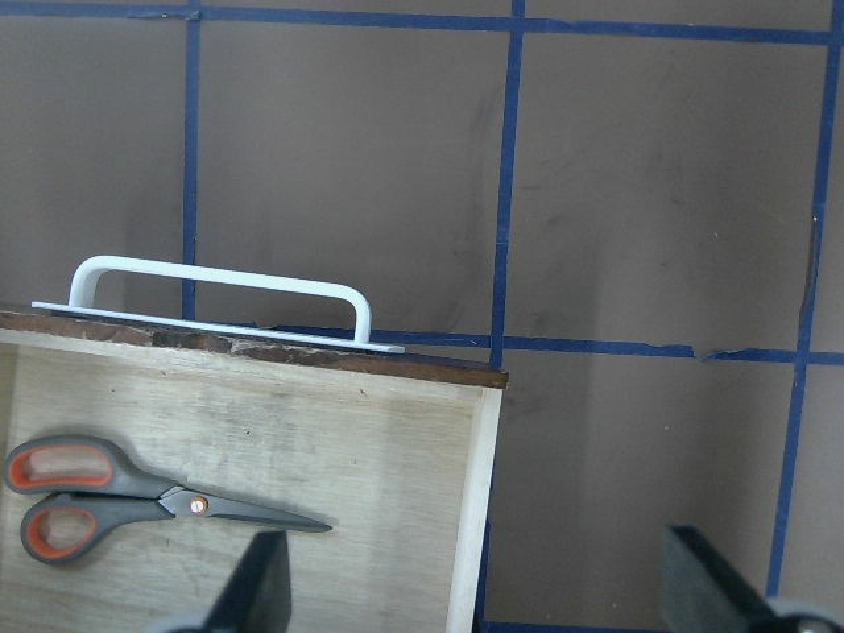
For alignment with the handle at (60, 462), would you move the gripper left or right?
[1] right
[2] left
[2]
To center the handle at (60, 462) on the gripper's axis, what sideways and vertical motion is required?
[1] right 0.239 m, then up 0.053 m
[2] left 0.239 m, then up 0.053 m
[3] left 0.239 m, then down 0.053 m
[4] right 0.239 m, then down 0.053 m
[3]
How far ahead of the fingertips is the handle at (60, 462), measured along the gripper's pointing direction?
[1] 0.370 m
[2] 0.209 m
[2]
